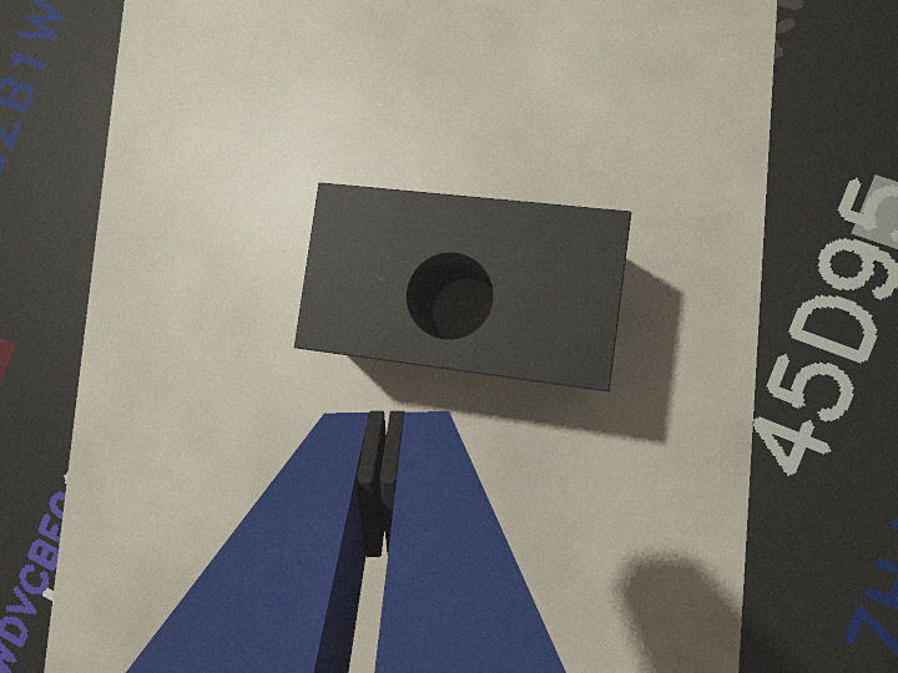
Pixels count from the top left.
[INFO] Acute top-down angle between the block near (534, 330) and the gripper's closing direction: 9°
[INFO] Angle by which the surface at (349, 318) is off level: 0°
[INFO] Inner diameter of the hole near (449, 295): 1.0 inches
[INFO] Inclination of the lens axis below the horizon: 81°
